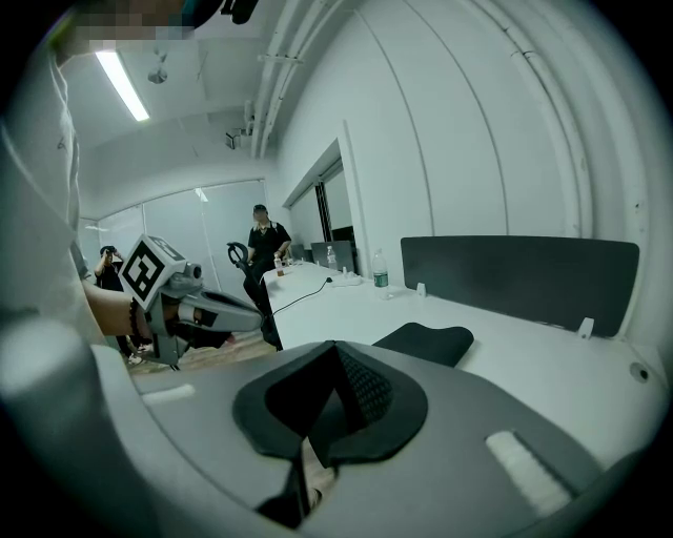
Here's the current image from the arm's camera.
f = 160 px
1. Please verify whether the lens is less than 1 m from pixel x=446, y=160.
yes
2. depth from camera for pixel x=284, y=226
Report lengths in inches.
112.5 in
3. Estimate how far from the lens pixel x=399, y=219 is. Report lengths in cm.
77.0 cm
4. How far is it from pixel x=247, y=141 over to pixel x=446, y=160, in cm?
321.3 cm
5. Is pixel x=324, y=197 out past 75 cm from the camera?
yes
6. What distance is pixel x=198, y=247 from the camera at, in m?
2.211 m
